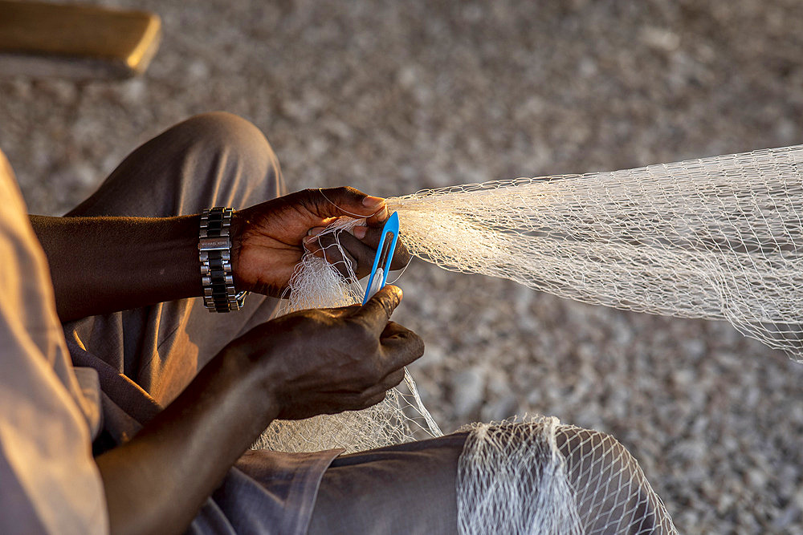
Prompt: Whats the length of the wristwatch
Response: 7.7 centimetres

